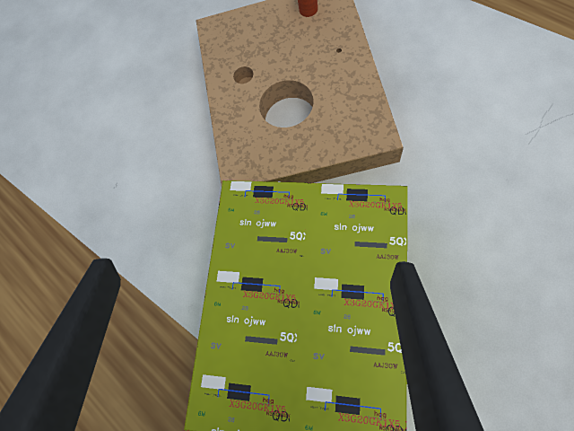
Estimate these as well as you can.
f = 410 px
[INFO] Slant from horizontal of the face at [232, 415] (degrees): 0
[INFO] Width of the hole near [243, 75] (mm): 16
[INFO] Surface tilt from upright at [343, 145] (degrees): 90
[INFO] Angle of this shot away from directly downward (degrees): 20
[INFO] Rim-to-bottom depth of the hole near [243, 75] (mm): 13
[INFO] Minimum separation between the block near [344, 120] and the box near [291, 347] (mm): 5
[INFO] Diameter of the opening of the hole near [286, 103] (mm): 42
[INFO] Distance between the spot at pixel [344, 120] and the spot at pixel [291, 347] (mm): 166
